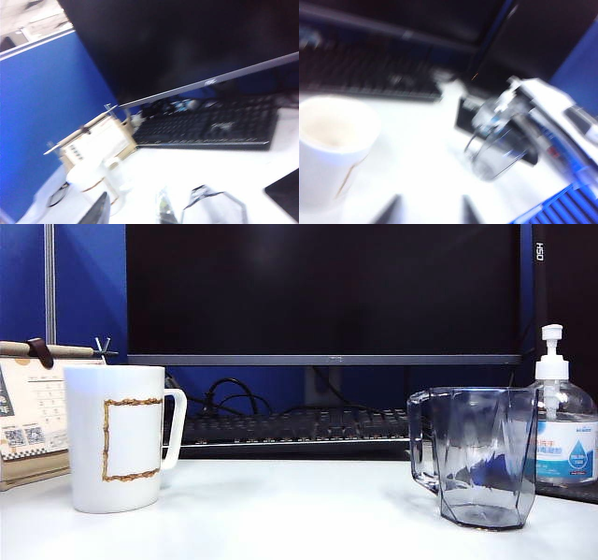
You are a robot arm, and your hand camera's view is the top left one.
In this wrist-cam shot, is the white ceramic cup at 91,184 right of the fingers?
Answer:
No.
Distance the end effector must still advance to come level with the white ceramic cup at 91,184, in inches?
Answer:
Around 9.1 in to go.
